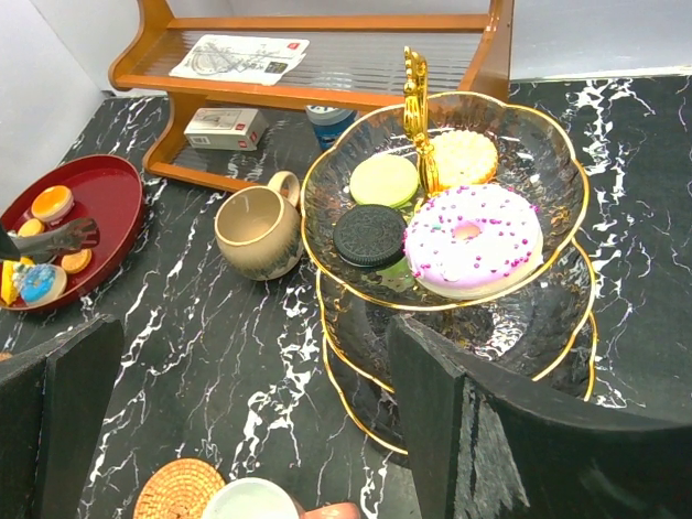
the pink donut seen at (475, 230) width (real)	0.07 m
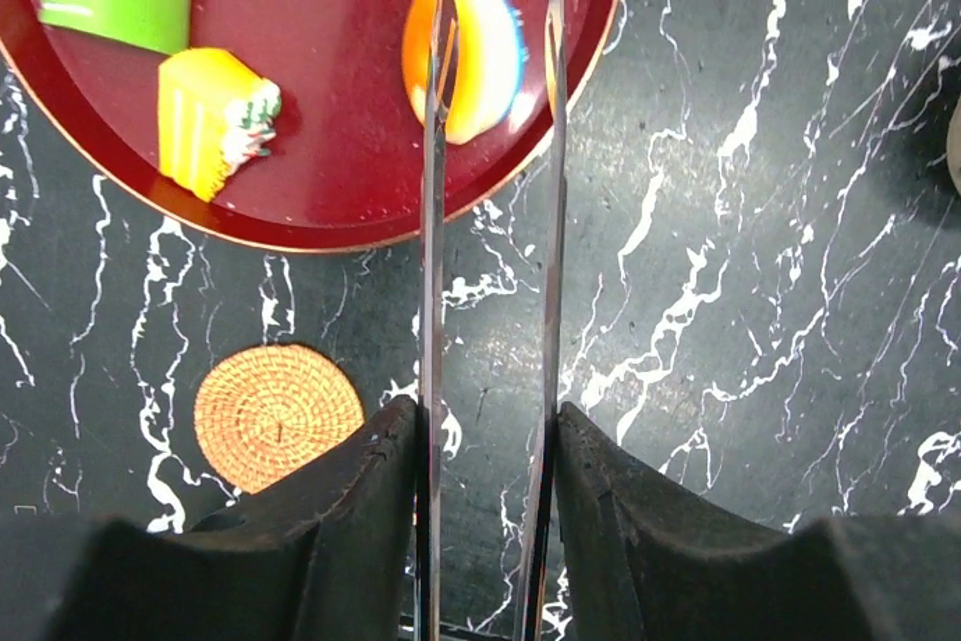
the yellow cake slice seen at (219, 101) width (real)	0.05 m
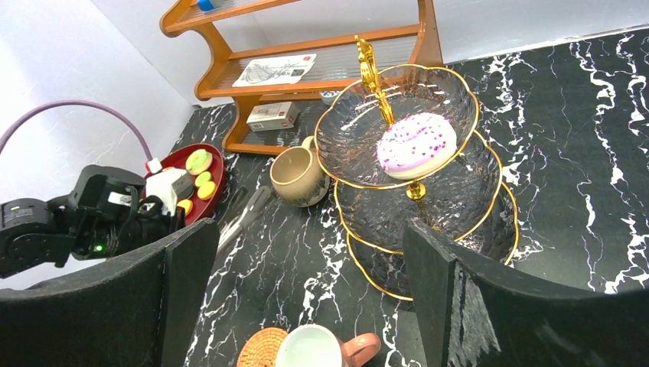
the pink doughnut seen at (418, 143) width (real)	0.06 m
